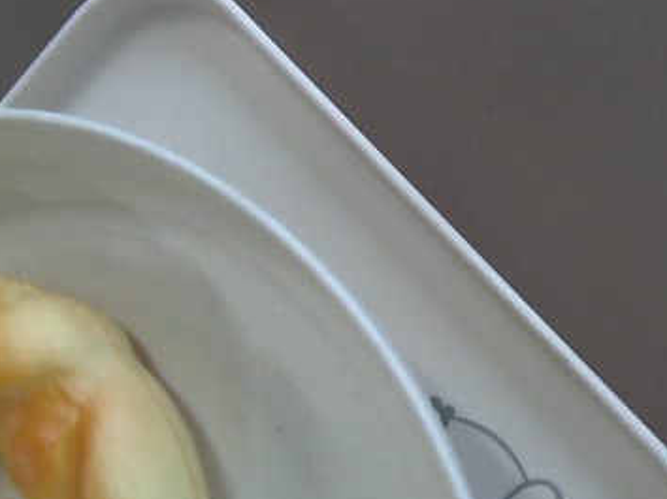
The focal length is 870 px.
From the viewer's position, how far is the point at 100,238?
0.642 feet

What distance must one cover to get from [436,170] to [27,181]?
0.098 metres

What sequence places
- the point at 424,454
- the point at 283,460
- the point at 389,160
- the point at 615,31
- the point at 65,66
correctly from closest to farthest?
the point at 424,454 → the point at 283,460 → the point at 615,31 → the point at 389,160 → the point at 65,66

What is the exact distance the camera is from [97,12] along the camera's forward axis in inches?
9.91

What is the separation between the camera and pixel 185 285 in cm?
19.1

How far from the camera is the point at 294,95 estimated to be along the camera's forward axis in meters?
0.239

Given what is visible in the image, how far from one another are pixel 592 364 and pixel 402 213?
0.204 ft

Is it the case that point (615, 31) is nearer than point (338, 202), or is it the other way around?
point (615, 31)

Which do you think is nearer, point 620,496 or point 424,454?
point 424,454

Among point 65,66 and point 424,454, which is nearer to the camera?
point 424,454

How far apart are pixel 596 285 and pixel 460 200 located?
1.61 inches

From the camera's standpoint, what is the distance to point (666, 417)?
0.210 metres

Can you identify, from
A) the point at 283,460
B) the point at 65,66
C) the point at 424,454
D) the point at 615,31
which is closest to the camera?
the point at 424,454

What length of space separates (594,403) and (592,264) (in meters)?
0.035

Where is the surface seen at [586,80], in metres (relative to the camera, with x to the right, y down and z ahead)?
(0.064, -0.043, 0.213)

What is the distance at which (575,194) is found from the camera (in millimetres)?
215

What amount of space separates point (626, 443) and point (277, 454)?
8.6 centimetres

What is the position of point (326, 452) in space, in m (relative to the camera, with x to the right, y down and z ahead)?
(-0.001, 0.041, 0.181)

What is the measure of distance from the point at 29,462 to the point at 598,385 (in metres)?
0.127

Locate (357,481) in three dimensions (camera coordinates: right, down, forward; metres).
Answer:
(0.005, 0.046, 0.178)

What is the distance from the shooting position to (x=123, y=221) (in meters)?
0.192

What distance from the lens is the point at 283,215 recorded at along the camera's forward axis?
24.1 cm

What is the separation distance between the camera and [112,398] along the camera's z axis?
0.181m
